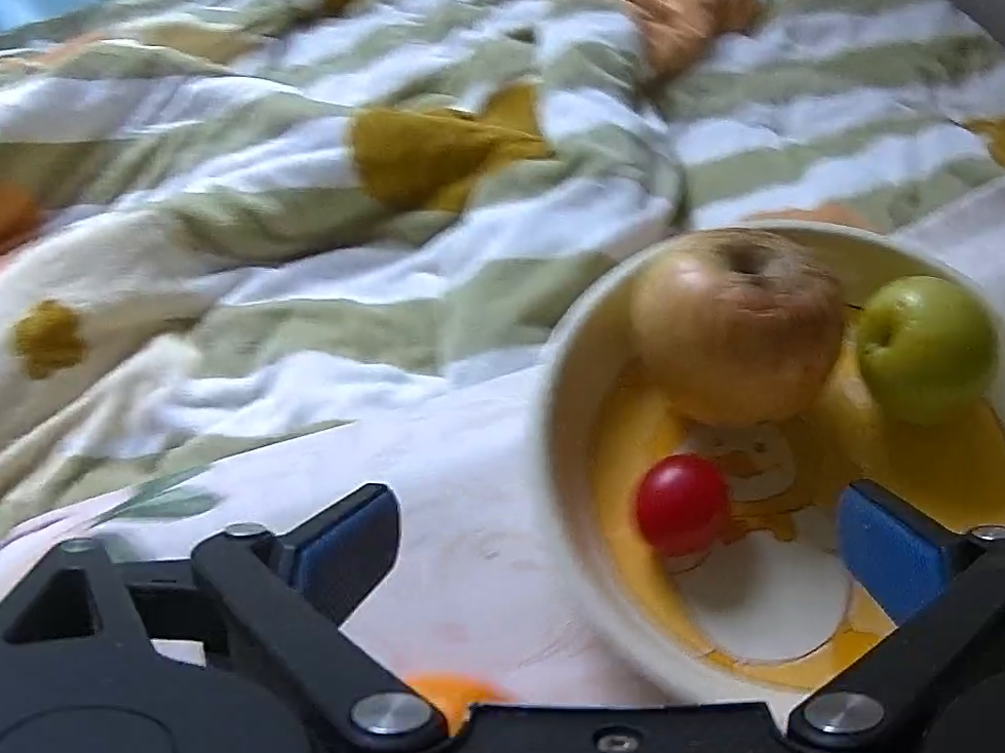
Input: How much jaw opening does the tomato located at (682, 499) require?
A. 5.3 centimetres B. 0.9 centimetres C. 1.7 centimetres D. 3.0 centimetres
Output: D.
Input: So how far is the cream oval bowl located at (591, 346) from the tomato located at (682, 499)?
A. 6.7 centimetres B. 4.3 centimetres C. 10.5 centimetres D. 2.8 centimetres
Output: A.
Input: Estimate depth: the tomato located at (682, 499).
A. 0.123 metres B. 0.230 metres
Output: B.
